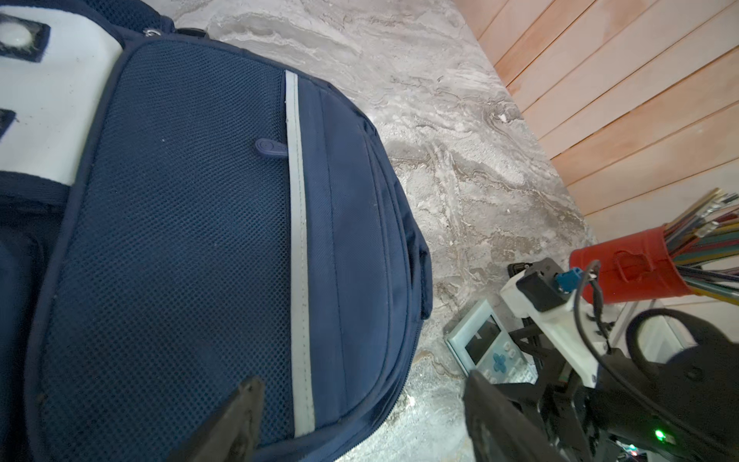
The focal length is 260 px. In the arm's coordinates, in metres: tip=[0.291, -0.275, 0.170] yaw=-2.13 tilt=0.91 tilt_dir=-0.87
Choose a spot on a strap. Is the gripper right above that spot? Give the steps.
Strap: pixel (304, 411)
Where the gripper would land: (325, 375)
Offset right in the picture ≈ -0.011 m
Offset up in the picture ≈ -0.015 m
Picture right, in the arm's axes = (cos(yaw), sin(yaw)) = (cos(-2.13), sin(-2.13)) = (-0.531, -0.848)
Picture up, in the arm's axes = (-sin(yaw), cos(yaw)) = (0.848, -0.531)
Move = offset right · picture right + offset up · picture up = -0.011 · (-0.531, -0.848) + (-0.015) · (0.848, -0.531) = (-0.007, 0.017) m
Goal = tip + move = (0.291, -0.275) + (-0.007, 0.017) = (0.284, -0.258) m
Length of the move = √((-0.007)² + 0.017²) = 0.018 m
Lined up (within 0.02 m)? 0.018 < 0.02, so yes
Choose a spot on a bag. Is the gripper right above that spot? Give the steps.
Bag: pixel (239, 258)
Where the gripper would land: (325, 375)
Offset right in the picture ≈ -0.050 m
Offset up in the picture ≈ 0.055 m
Picture right, in the arm's axes = (cos(yaw), sin(yaw)) = (cos(-2.13), sin(-2.13)) = (-0.531, -0.848)
Picture up, in the arm's axes = (-sin(yaw), cos(yaw)) = (0.848, -0.531)
Move = offset right · picture right + offset up · picture up = -0.050 · (-0.531, -0.848) + 0.055 · (0.848, -0.531) = (0.073, 0.013) m
Goal = tip + move = (0.291, -0.275) + (0.073, 0.013) = (0.364, -0.262) m
Length of the move = √(0.073² + 0.013²) = 0.074 m
Lined up (within 0.02 m)? 0.074 ≥ 0.02, so no
